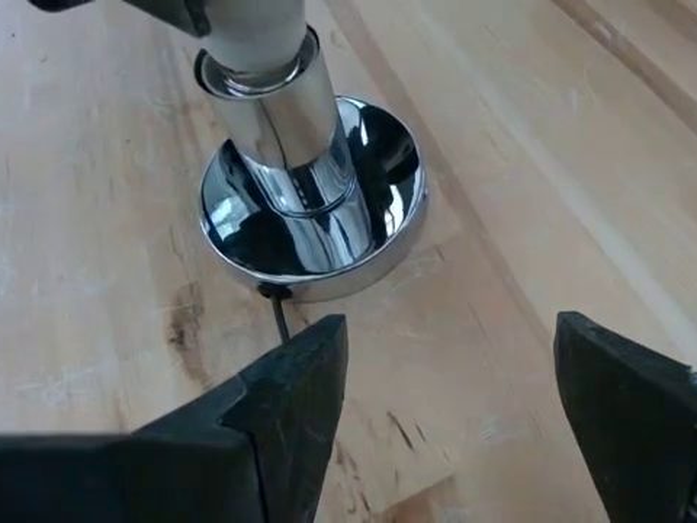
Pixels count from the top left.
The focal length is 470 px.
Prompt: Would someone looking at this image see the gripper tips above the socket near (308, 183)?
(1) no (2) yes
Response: (1)

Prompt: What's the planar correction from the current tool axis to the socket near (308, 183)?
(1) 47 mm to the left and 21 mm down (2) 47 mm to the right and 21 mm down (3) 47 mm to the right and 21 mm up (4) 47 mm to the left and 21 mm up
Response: (4)

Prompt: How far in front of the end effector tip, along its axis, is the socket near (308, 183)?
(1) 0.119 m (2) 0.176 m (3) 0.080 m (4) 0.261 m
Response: (3)

